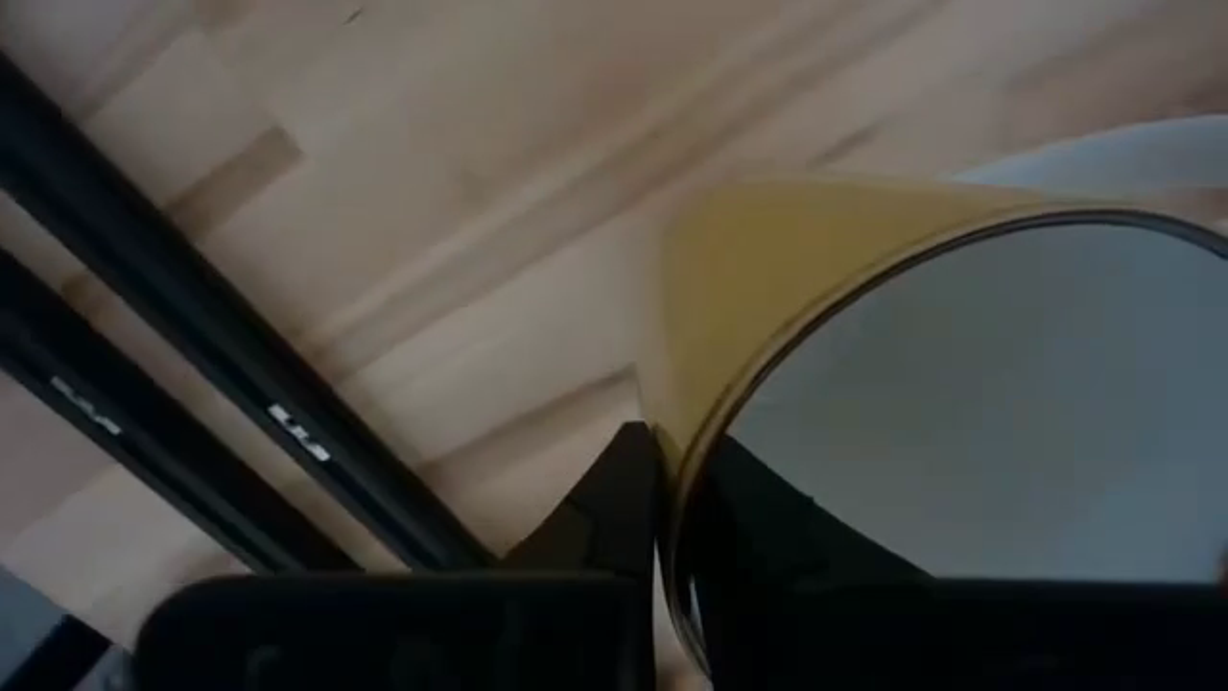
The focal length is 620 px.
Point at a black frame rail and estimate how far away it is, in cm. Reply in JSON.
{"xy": [62, 181], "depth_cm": 18.5}
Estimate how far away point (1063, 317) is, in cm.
11.7
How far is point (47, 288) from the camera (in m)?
0.215
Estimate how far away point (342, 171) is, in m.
0.203
